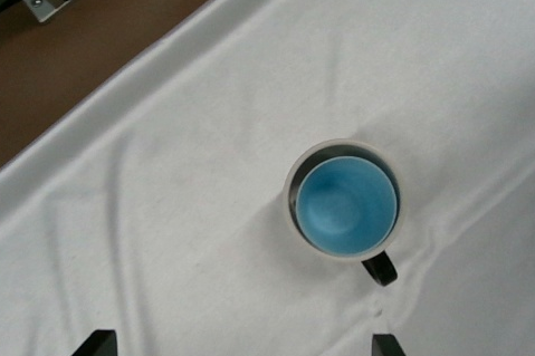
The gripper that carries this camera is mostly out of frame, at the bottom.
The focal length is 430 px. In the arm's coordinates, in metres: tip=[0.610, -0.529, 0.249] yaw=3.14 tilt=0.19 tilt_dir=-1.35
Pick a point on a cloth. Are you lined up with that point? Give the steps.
Cloth: pixel (456, 45)
Where the gripper would land: (274, 279)
Offset right in the picture: about 0.182 m
Offset up in the picture: about 0.223 m
Picture right, in the arm's axes = (cos(yaw), sin(yaw)) = (cos(3.14), sin(3.14)) = (-1.000, 0.002)
Picture up, in the arm's axes = (-sin(yaw), cos(yaw)) = (-0.002, -1.000)
Move = offset right * picture right + offset up * picture up = 0.182 * (-1.000, 0.002) + 0.223 * (-0.002, -1.000) = (-0.182, -0.223) m
New position = tip + move = (0.610, -0.529) + (-0.182, -0.223) = (0.428, -0.752) m
Distance to move = sqrt((-0.182)^2 + (-0.223)^2) = 0.288 m
Lined up (within 0.02 m)? 0.288 >= 0.02, so no
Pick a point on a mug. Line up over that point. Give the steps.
Mug: pixel (342, 193)
Where the gripper would land: (274, 279)
Offset right in the picture: about 0.057 m
Offset up in the picture: about 0.074 m
Picture right, in the arm's axes = (cos(yaw), sin(yaw)) = (cos(3.14), sin(3.14)) = (-1.000, 0.002)
Picture up, in the arm's axes = (-sin(yaw), cos(yaw)) = (-0.002, -1.000)
Move = offset right * picture right + offset up * picture up = 0.057 * (-1.000, 0.002) + 0.074 * (-0.002, -1.000) = (-0.057, -0.074) m
New position = tip + move = (0.610, -0.529) + (-0.057, -0.074) = (0.553, -0.603) m
Distance to move = sqrt((-0.057)^2 + (-0.074)^2) = 0.093 m
Lined up to begin with (within 0.02 m)? 0.093 >= 0.02, so no
